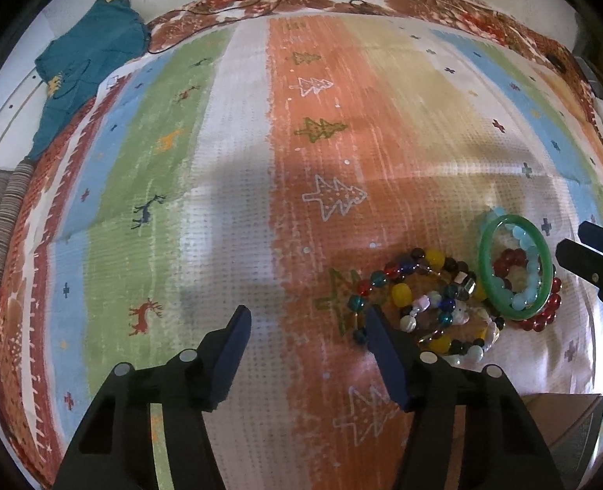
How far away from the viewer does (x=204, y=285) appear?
139mm

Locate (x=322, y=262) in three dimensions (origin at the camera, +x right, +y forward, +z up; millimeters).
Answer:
(12, 141, -11)

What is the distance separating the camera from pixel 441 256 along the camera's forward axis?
5.23 inches

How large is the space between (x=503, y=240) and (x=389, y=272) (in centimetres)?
10.1

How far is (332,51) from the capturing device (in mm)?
226

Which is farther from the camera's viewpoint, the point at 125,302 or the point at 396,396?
the point at 125,302

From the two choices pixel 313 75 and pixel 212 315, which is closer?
pixel 212 315

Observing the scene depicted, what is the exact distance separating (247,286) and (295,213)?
0.054 m

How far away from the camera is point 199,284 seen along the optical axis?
0.140 meters

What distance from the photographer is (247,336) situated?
0.105 m

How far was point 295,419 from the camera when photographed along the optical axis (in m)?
0.105

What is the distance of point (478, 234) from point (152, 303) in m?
0.232

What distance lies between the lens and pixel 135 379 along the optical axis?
2.38 inches

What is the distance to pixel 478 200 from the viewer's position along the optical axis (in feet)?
0.470

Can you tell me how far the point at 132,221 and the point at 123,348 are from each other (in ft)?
0.330

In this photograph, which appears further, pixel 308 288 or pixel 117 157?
pixel 117 157

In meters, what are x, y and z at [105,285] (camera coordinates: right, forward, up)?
(-0.162, 0.146, -0.031)

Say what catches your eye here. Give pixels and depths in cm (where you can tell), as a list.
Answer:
- dark red bead bracelet (545, 312)
- light blue bead bracelet (532, 263)
- striped blanket (241, 158): 17.1 cm
- green bangle (486, 260)
- teal garment (84, 68)
